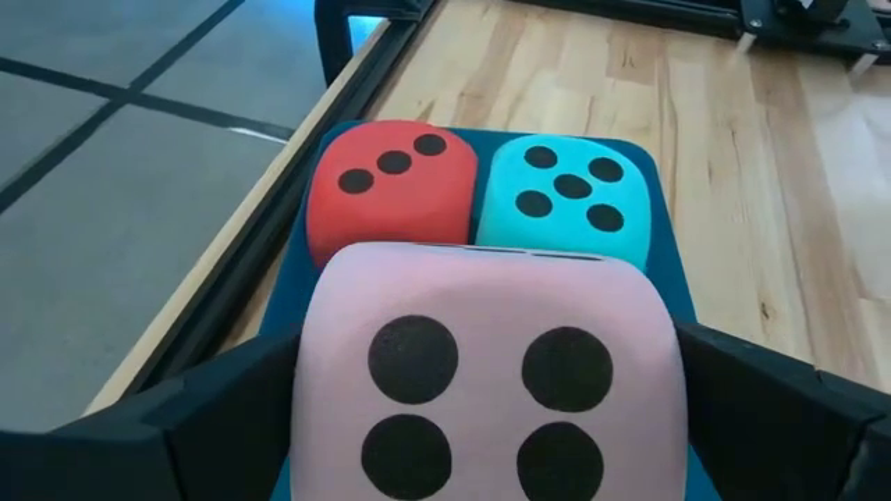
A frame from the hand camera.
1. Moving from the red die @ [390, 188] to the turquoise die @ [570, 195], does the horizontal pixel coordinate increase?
yes
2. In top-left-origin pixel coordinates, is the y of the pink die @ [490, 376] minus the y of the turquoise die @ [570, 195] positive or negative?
positive
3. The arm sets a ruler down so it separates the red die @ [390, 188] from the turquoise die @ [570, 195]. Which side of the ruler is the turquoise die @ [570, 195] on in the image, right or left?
right
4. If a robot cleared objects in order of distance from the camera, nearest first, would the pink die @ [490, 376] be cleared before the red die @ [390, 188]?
yes
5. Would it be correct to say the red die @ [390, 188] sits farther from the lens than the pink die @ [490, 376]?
yes
